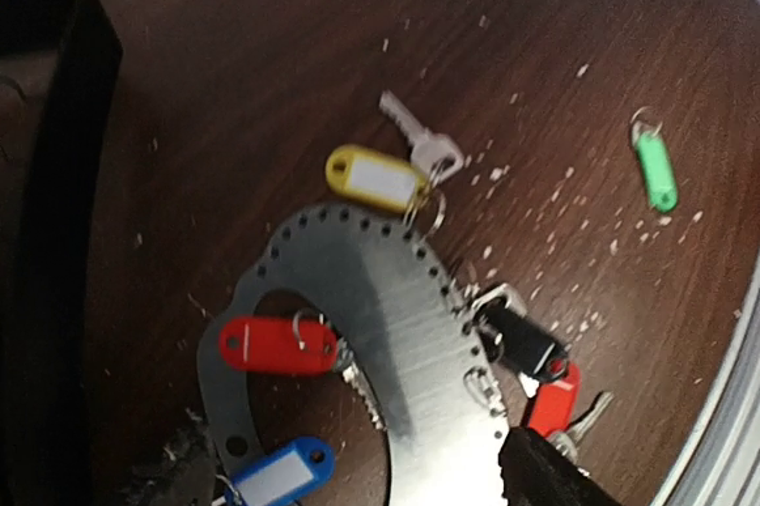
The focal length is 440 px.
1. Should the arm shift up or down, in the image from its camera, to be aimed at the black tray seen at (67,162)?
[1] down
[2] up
[2] up
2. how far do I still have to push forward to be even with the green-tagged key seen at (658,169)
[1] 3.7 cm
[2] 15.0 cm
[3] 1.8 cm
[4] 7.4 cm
[2] 15.0 cm
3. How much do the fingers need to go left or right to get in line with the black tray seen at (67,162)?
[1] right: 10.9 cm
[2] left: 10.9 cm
[2] left: 10.9 cm
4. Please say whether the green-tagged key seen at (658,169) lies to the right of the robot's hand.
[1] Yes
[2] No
[1] Yes
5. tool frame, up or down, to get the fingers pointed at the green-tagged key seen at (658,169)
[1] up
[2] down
[1] up
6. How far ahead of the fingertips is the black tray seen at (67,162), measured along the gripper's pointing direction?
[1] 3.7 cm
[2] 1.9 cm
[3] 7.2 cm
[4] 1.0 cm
[3] 7.2 cm
